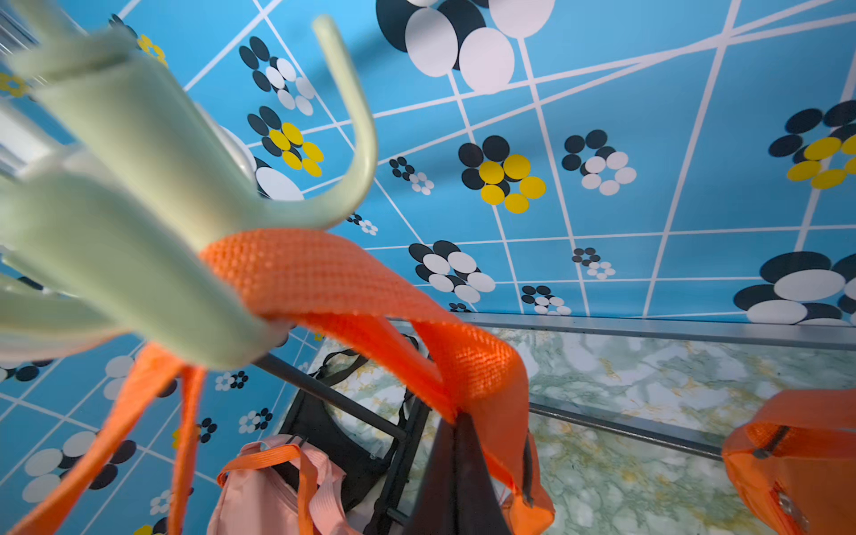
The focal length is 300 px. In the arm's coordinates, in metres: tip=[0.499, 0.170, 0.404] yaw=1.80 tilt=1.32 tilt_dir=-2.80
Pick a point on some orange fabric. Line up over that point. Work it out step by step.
Orange fabric: at (765, 478)
Where the gripper would land: (446, 432)
Error right in the picture ~ 0.140 m
Error up in the picture ~ 0.022 m, after correcting for the viewing angle (in raw pixels, the point is below the landing spot)
Picture right, in the arm's axes = (cos(yaw), sin(yaw)) = (cos(1.80), sin(1.80)) = (-0.227, 0.974)
Picture up, in the arm's axes = (-sin(yaw), cos(yaw)) = (-0.974, -0.227)
Move = error right * picture right + error up * picture up = 0.140 * (-0.227, 0.974) + 0.022 * (-0.974, -0.227) = (-0.053, 0.131) m
New position = tip + move = (0.499, 0.170) + (-0.053, 0.131) = (0.446, 0.301) m
Distance to move = sqrt((-0.053)**2 + 0.131**2) = 0.141 m
Lined up before the move (within 0.02 m)? 0.141 >= 0.02, so no
